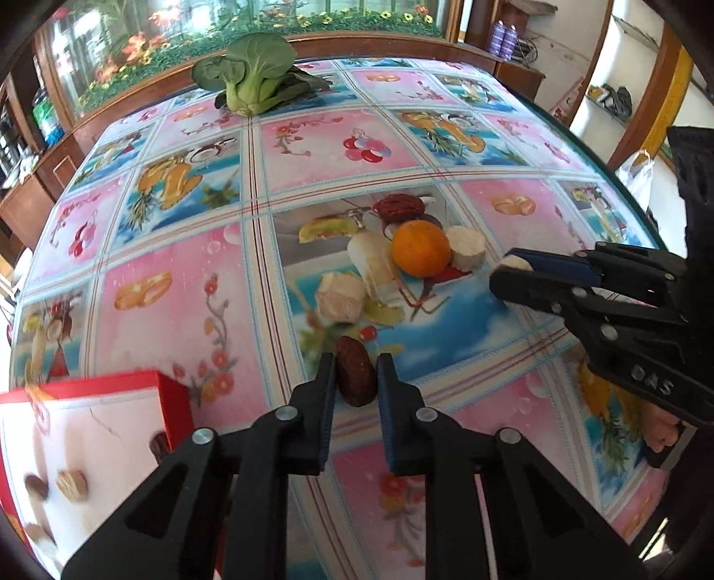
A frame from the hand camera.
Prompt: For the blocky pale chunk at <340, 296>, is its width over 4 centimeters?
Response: no

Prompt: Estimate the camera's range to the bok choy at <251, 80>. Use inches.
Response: approx. 8.4 inches

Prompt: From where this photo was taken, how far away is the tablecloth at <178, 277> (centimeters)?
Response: approx. 14.7 centimeters

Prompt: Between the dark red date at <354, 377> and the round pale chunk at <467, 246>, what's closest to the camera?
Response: the dark red date

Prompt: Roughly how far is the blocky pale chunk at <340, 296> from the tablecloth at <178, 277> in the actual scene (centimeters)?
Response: approx. 10.7 centimeters

